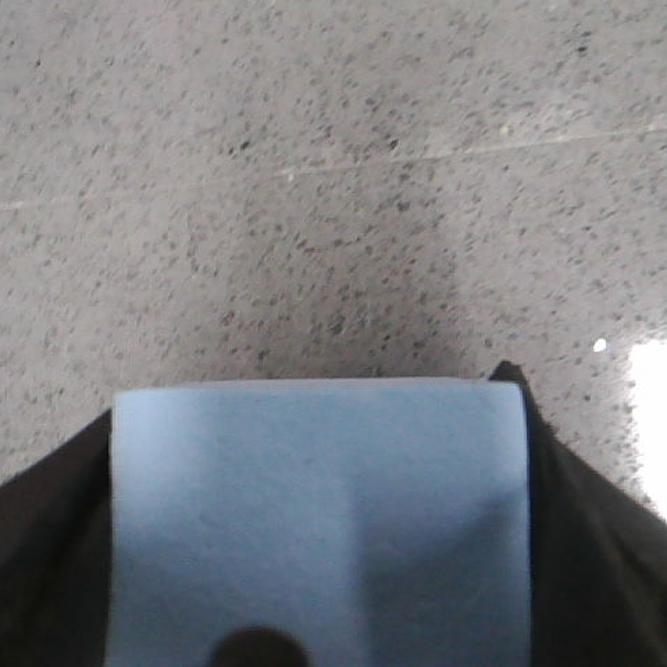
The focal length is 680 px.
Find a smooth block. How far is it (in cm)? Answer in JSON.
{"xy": [349, 514], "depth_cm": 9.2}
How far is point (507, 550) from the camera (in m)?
0.091
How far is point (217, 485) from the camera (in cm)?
9.2
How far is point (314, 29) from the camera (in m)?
0.250
